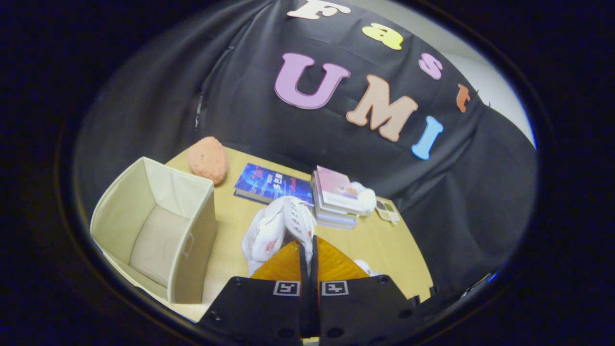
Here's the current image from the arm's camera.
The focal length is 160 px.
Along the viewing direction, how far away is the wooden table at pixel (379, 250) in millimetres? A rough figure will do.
482 mm
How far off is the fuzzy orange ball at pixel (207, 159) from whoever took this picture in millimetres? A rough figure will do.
413 mm
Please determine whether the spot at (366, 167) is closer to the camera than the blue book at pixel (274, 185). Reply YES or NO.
NO
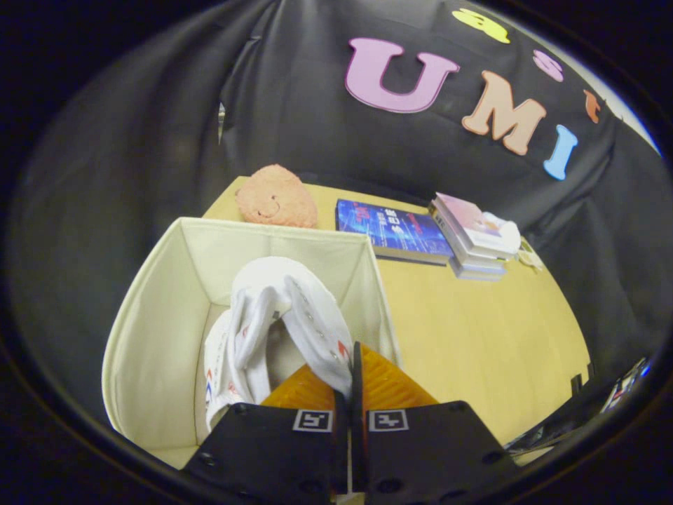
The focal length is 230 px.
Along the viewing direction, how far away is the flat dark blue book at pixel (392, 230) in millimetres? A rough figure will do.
496 mm
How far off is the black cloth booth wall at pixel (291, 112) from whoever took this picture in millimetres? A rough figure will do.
576 mm
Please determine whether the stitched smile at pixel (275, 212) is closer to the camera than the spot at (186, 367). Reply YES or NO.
NO
